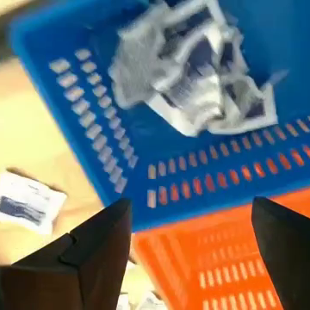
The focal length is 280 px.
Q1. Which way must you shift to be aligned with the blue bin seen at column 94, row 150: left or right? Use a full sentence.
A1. For alignment with the blue bin seen at column 94, row 150, the direction of travel is left.

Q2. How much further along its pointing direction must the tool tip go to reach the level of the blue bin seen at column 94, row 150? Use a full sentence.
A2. Projected onto the approach axis, the distance from the fingertips to the blue bin seen at column 94, row 150 comes to 3.4 centimeters.

